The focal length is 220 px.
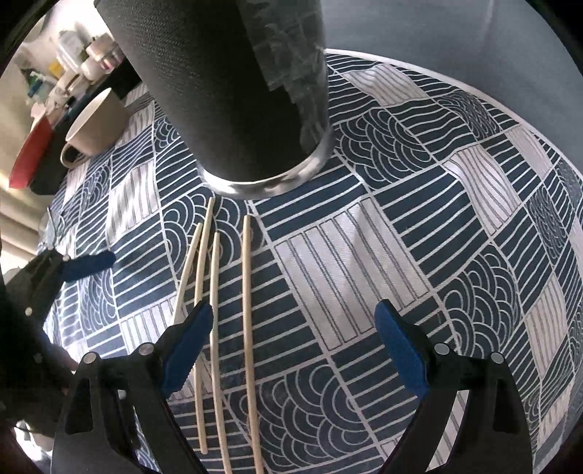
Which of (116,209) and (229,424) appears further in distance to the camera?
(116,209)

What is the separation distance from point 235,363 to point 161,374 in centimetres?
6.8

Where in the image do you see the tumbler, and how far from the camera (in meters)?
(226, 91), 0.079 meters

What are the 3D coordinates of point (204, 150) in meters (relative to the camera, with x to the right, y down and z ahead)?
(-0.053, -0.055, 0.122)

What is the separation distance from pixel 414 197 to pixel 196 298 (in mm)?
162

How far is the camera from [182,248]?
15.1cm

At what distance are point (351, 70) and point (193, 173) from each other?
20.7 cm

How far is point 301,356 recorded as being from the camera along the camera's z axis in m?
0.117

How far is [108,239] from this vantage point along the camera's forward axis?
6.63 inches

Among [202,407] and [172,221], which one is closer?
[202,407]

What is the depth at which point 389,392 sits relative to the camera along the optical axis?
0.100 meters

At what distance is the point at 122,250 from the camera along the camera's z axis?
16.1 cm

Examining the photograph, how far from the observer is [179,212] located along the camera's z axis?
16.2 cm

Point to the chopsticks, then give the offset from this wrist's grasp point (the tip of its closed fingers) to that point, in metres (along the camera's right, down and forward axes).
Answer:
(248, 310), offset (-0.027, 0.005, 0.000)

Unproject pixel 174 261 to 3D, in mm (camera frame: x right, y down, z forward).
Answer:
(-86, 15, 148)

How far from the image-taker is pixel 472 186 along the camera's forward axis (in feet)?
0.431

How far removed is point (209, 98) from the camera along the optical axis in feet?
0.268

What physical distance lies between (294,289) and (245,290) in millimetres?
30

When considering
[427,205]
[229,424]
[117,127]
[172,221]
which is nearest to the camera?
[229,424]
